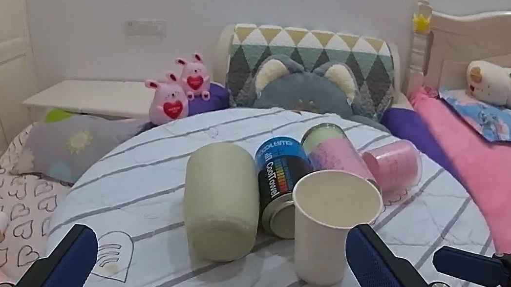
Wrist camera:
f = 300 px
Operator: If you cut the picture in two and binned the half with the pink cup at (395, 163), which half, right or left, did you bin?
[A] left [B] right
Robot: B
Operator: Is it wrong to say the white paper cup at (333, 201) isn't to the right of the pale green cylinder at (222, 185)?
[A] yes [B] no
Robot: A
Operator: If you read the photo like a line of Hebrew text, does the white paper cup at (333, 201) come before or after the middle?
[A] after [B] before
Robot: B
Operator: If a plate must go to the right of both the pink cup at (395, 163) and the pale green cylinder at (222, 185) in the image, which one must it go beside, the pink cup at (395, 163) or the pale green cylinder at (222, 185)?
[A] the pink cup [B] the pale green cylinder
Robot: A
